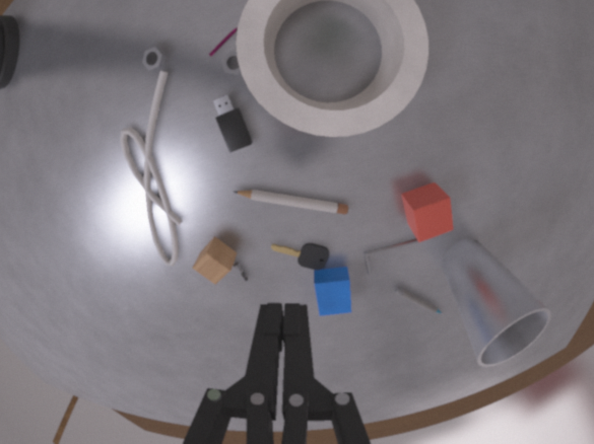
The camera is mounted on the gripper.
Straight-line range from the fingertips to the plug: 13.1cm.
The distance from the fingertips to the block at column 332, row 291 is 12.6cm.
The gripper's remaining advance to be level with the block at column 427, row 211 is 8.1cm.
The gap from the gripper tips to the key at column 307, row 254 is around 12.0cm.
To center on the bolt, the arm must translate left.
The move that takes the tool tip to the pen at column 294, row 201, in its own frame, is 0.3cm to the right, 0.6cm up and 10.6cm forward.
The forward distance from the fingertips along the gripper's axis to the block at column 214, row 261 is 8.8cm.
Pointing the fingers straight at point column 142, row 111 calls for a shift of 12.0cm to the left and 8.4cm up.
